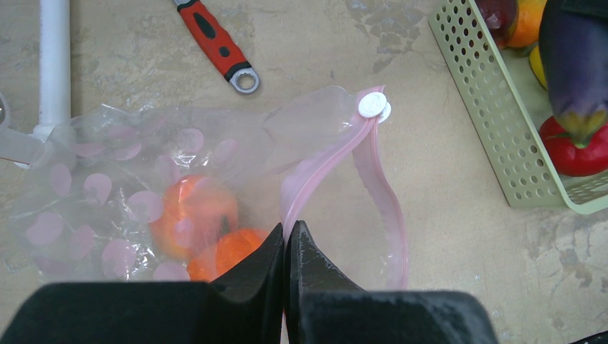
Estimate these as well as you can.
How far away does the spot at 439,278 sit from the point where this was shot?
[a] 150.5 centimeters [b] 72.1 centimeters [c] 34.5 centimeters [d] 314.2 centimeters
c
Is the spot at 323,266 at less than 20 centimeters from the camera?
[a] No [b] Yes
b
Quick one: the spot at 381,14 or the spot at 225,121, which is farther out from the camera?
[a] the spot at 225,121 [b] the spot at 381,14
b
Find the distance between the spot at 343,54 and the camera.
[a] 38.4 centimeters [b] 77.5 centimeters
a
